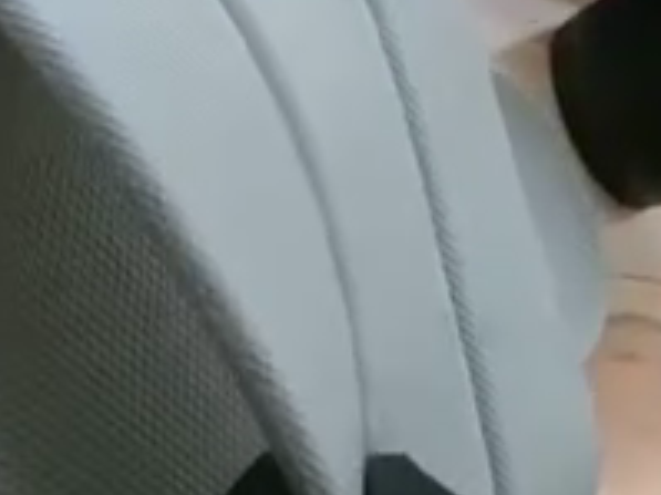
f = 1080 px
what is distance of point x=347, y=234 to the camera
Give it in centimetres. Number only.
11.0
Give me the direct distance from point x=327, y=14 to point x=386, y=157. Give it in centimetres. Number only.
1.7
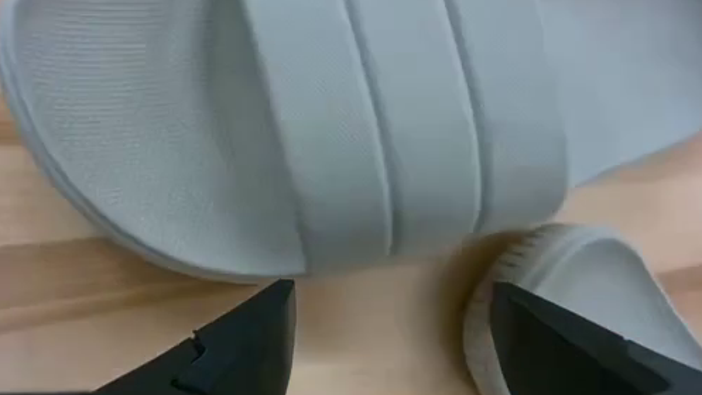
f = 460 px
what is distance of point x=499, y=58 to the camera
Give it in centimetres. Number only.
11.4
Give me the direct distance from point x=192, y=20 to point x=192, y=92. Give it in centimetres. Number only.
2.0
